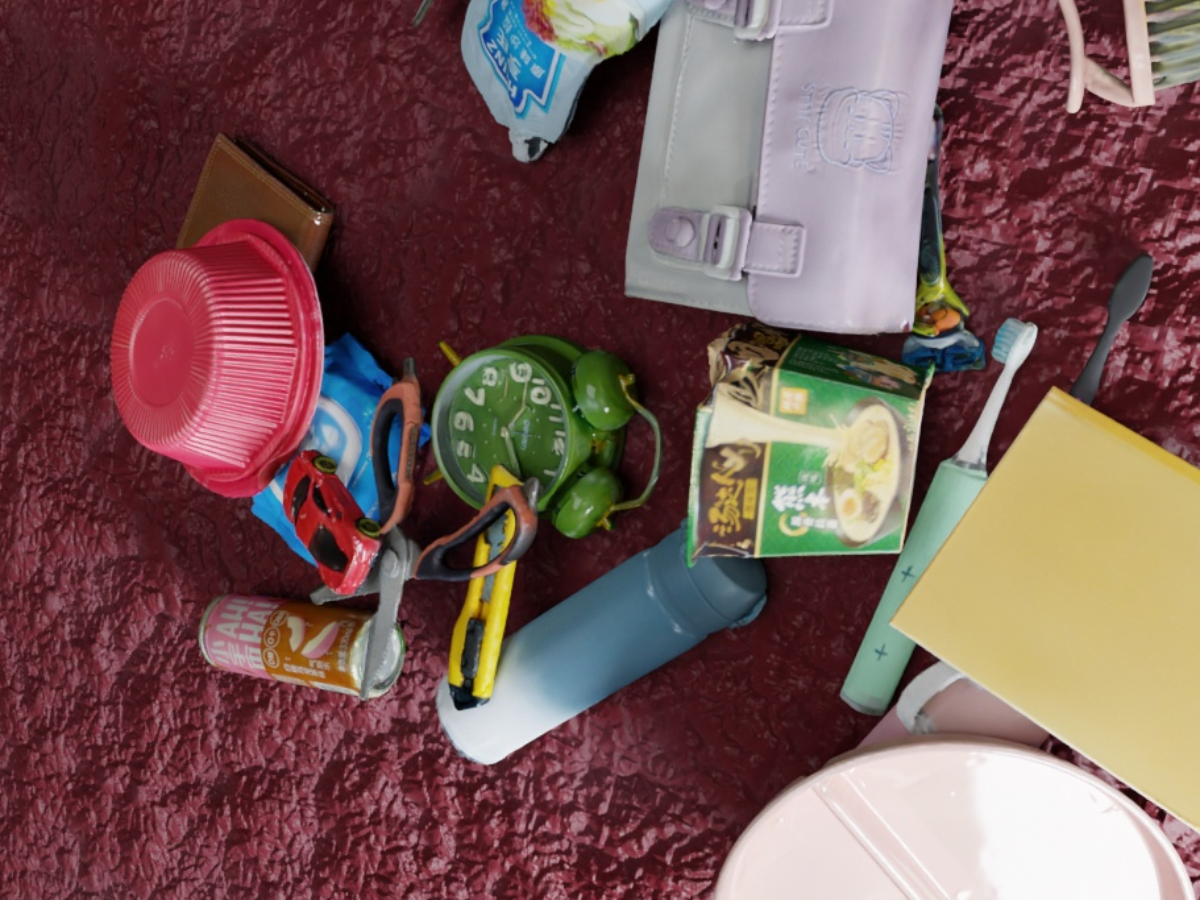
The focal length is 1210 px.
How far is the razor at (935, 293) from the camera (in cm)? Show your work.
Opposite edges: (938, 107), (937, 372)
Real size parallel to the image plane ≈ 13.7 cm
Size in the image = sqrt((938 - 937)^2 + (372 - 107)^2) = 265 px
Depth = focal length * real size / size in the image = 1210 * 13.7 / 265 = 62.6 cm
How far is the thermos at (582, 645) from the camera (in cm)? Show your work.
Opposite edges: (444, 733), (759, 560)
Real size parallel to the image plane ≈ 21.5 cm
Size in the image = sqrt((759 - 444)^2 + (733 - 560)^2) = 359 px
Depth = focal length * real size / size in the image = 1210 * 21.5 / 359 = 72.5 cm
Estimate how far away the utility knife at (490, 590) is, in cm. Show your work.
Opposite edges: (510, 473), (463, 709)
Real size parallel to the image plane ≈ 14.3 cm
Size in the image = sqrt((510 - 463)^2 + (709 - 473)^2) = 241 px
Depth = focal length * real size / size in the image = 1210 * 14.3 / 241 = 71.8 cm
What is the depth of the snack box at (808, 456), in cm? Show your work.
Opposite edges: (694, 440), (919, 440)
Real size parallel to the image plane ≈ 11.6 cm
Size in the image = 919 - 694 = 225 px
Depth = focal length * real size / size in the image = 1210 * 11.6 / 225 = 62.4 cm
